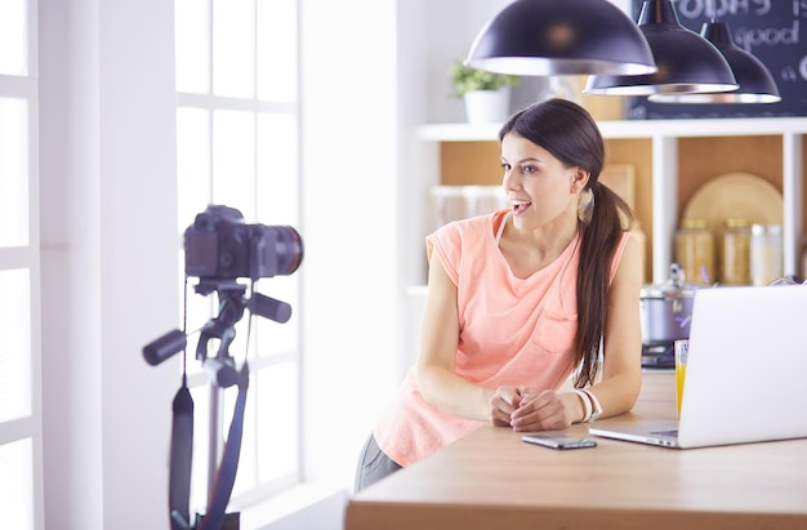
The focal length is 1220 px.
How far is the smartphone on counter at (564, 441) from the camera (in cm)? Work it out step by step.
Opposite edges: (523, 442), (596, 442)
Actual size ≈ 12.1 cm
Apparent size = 596 - 523 = 73 px
Depth = focal length × actual size / apparent size = 1220 × 12.1 / 73 = 202.2 cm
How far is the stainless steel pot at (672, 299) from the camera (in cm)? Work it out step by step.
Opposite edges: (673, 263), (673, 343)
Actual size ≈ 20.8 cm
Apparent size = 343 - 263 = 80 px
Depth = focal length × actual size / apparent size = 1220 × 20.8 / 80 = 317.2 cm
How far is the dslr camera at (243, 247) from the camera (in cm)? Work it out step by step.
Opposite edges: (184, 242), (302, 242)
Actual size ≈ 17.2 cm
Apparent size = 302 - 184 = 118 px
Depth = focal length × actual size / apparent size = 1220 × 17.2 / 118 = 177.8 cm
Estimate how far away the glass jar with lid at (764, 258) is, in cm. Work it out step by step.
Opposite edges: (766, 225), (766, 285)
Actual size ≈ 20.3 cm
Apparent size = 285 - 225 = 60 px
Depth = focal length × actual size / apparent size = 1220 × 20.3 / 60 = 412.8 cm
